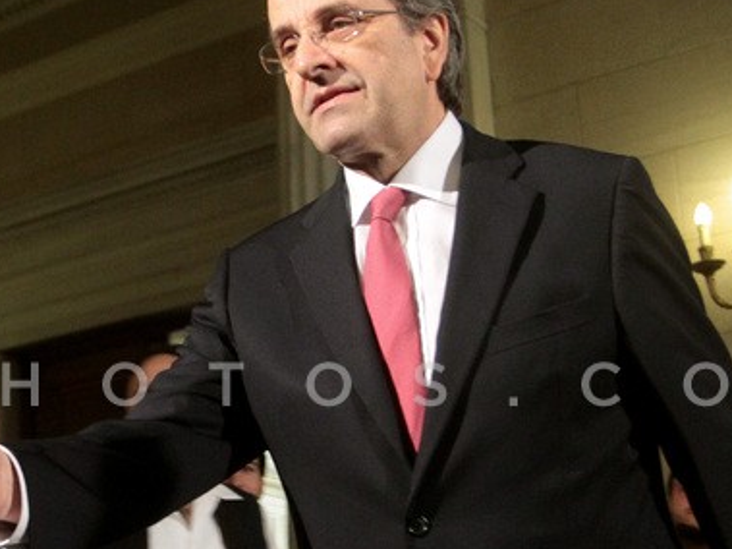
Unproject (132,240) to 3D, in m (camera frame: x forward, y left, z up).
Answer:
(6.87, 1.05, 0.15)

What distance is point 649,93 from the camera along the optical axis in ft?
18.3

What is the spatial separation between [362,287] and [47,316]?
19.0 ft

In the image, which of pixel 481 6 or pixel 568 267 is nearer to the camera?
pixel 568 267

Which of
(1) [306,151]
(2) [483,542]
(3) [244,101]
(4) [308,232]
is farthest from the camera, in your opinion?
(3) [244,101]

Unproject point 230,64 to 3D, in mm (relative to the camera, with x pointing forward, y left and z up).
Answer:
(6838, 598, 920)

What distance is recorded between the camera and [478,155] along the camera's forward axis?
1.61m

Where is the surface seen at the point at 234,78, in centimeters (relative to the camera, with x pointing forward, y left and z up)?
(680, 58, 86)

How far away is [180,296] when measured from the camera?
22.0 ft

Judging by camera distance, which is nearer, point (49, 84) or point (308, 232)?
point (308, 232)

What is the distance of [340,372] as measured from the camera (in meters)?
1.48

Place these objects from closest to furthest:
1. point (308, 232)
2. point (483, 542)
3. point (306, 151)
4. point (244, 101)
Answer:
point (483, 542) < point (308, 232) < point (306, 151) < point (244, 101)

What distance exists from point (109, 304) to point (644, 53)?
266cm

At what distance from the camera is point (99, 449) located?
4.79ft

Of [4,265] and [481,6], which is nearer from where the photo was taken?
[481,6]

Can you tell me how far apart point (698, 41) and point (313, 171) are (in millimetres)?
1442

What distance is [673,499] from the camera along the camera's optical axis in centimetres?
463

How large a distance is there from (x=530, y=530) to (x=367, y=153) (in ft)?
1.49

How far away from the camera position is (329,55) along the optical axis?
1625 mm

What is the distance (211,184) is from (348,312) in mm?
5185

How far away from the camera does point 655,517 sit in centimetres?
146

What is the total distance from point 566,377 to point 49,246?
19.6 ft

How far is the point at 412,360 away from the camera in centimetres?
149
